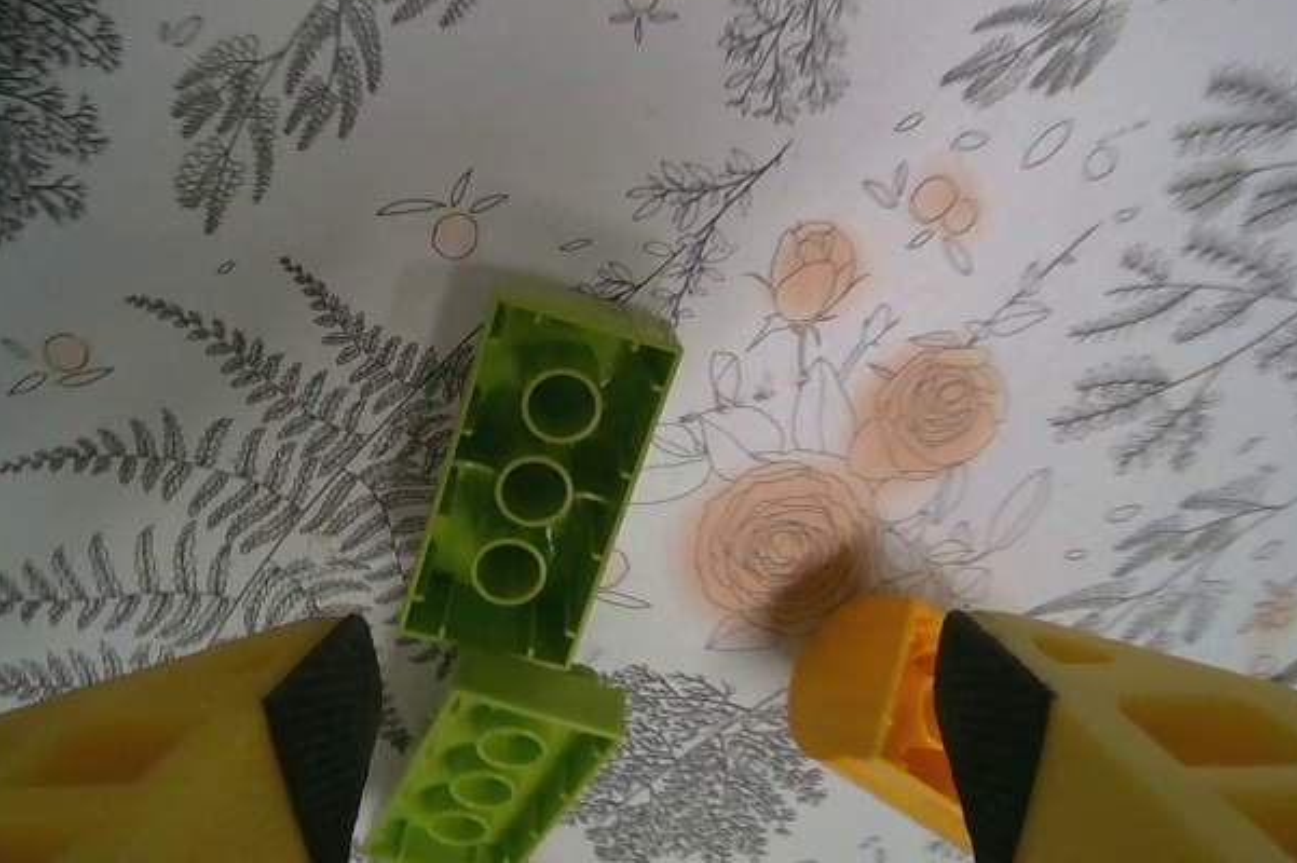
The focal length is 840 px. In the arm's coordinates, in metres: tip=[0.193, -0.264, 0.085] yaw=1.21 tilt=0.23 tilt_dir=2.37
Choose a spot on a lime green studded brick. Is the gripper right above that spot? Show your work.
Lime green studded brick: pixel (525, 732)
Where the gripper would land: (625, 477)
Offset right in the picture ≈ -0.019 m
Offset up in the picture ≈ -0.046 m
Picture right, in the arm's axes = (cos(yaw), sin(yaw)) = (cos(1.21), sin(1.21)) = (0.353, 0.936)
Picture up, in the arm's axes = (-sin(yaw), cos(yaw)) = (-0.936, 0.353)
Move = offset right × picture right + offset up × picture up = -0.019 × (0.353, 0.936) + (-0.046) × (-0.936, 0.353) = (0.036, -0.034) m
Target = tip + move = (0.193, -0.264) + (0.036, -0.034) = (0.229, -0.298) m
Length of the move = √(0.036² + (-0.034)²) = 0.050 m
Lined up (within 0.02 m)? 0.050 ≥ 0.02, so no
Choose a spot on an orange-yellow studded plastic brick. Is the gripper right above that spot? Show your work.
Orange-yellow studded plastic brick: pixel (864, 669)
Where the gripper would land: (625, 477)
Offset right in the picture ≈ 0.044 m
Offset up in the picture ≈ -0.042 m
Picture right, in the arm's axes = (cos(yaw), sin(yaw)) = (cos(1.21), sin(1.21)) = (0.353, 0.936)
Picture up, in the arm's axes = (-sin(yaw), cos(yaw)) = (-0.936, 0.353)
Move = offset right × picture right + offset up × picture up = 0.044 × (0.353, 0.936) + (-0.042) × (-0.936, 0.353) = (0.055, 0.026) m
Target = tip + move = (0.193, -0.264) + (0.055, 0.026) = (0.248, -0.238) m
Length of the move = √(0.055² + 0.026²) = 0.061 m
Lined up (within 0.02 m)? 0.061 ≥ 0.02, so no
